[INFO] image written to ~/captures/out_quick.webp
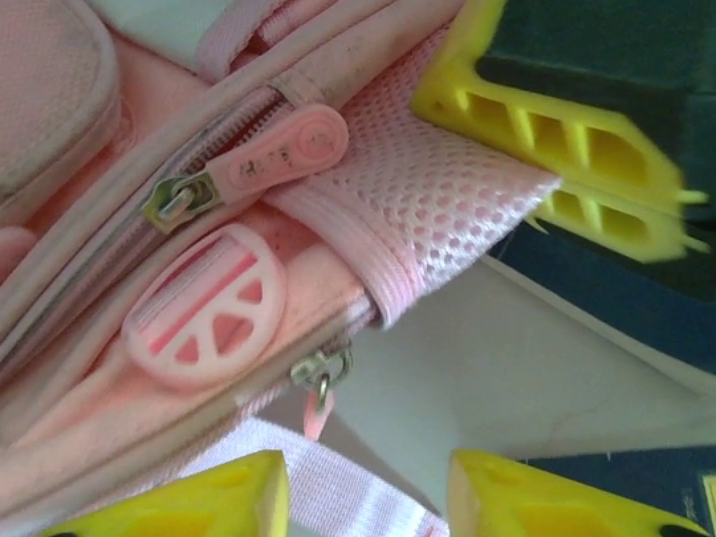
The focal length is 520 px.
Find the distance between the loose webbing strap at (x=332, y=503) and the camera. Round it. 21 centimeters
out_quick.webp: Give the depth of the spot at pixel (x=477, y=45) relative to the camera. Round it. 8 centimeters
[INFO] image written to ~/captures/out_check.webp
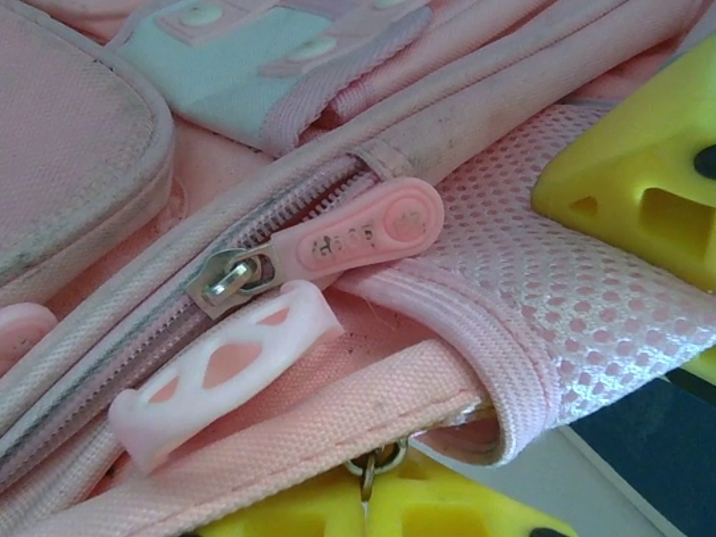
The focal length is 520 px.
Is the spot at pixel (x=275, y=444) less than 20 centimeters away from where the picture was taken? yes
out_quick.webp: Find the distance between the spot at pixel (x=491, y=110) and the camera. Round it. 9 centimeters
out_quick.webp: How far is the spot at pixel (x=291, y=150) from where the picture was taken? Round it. 12 centimeters
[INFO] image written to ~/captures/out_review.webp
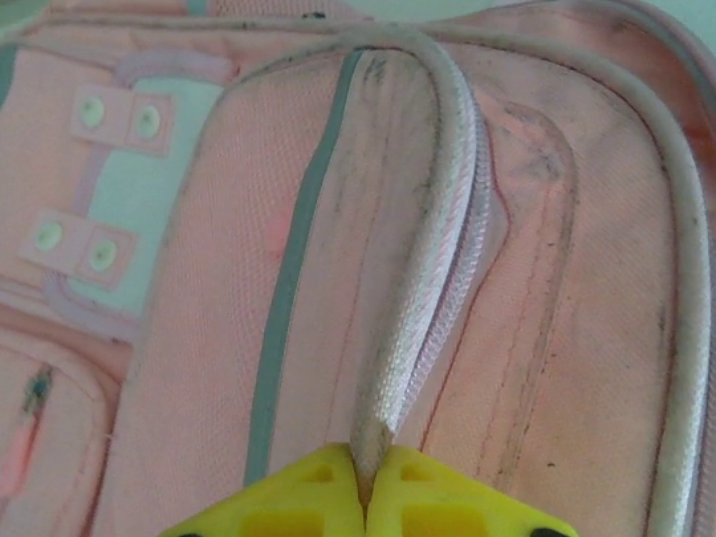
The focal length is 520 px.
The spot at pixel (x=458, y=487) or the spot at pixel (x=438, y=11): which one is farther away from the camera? the spot at pixel (x=438, y=11)
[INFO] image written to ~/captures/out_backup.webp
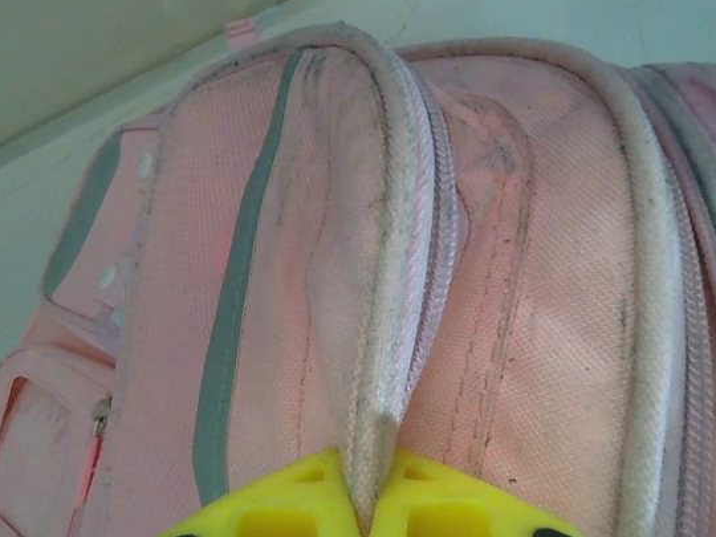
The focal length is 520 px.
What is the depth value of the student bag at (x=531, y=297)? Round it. 9 centimeters
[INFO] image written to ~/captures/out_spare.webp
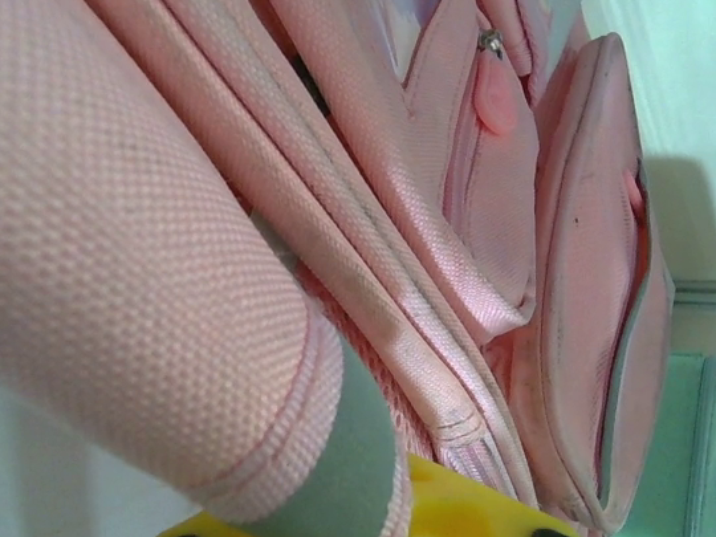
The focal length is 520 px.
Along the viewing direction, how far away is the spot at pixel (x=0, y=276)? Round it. 4 centimeters
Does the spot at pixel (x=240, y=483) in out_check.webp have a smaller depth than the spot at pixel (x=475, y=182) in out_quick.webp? yes
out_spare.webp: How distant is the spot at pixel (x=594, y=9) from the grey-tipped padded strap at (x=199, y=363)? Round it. 56 centimeters
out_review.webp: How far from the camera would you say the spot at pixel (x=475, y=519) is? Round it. 7 centimeters
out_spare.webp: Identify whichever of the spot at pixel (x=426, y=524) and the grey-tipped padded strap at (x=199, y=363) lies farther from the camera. the spot at pixel (x=426, y=524)
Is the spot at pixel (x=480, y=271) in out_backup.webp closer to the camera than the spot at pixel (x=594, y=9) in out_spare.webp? yes
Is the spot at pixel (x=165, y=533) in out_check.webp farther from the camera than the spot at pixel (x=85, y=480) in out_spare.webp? no
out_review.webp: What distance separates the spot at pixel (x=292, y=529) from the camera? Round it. 7 centimeters
